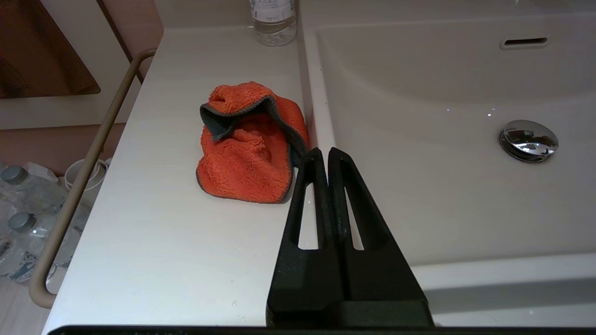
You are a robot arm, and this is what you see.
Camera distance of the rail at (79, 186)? 33.4 cm, roughly.
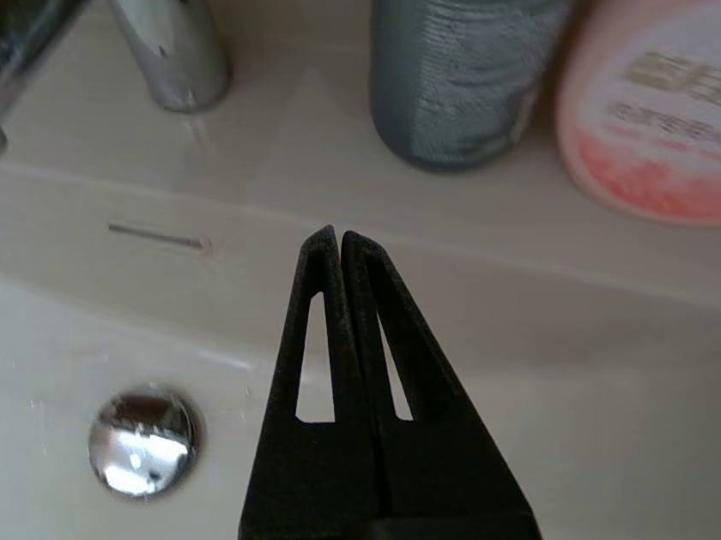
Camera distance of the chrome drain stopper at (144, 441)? 32.3 cm, roughly.
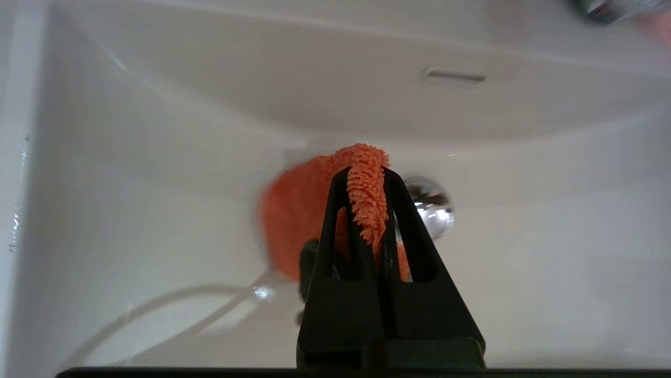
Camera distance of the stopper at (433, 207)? 35.6 cm, roughly.
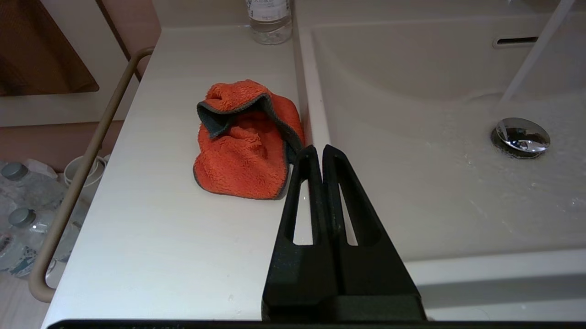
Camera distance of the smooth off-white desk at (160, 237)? 26.6 cm, roughly.
